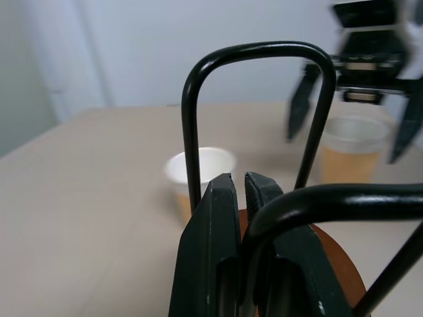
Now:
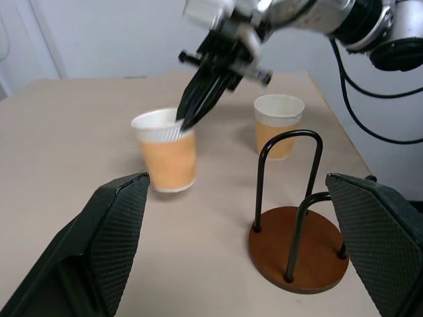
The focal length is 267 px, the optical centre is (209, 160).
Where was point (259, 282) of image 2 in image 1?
out of view
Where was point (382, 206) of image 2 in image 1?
on the gripper
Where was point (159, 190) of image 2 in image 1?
hidden
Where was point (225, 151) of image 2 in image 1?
[283, 180]
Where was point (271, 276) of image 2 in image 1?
out of view
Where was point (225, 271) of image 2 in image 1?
out of view
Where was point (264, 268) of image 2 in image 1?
out of view
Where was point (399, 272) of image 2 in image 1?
on the gripper
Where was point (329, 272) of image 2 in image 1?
out of view
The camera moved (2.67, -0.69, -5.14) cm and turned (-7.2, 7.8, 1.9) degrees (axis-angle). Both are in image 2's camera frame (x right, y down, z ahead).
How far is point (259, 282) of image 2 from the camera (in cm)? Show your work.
Same point in image 1: out of view, so can't triangulate
Estimated depth ≈ 26.2 cm
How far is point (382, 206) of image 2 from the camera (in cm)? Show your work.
Same point in image 1: it moves with the camera, so can't triangulate
Estimated depth ≈ 7.1 cm
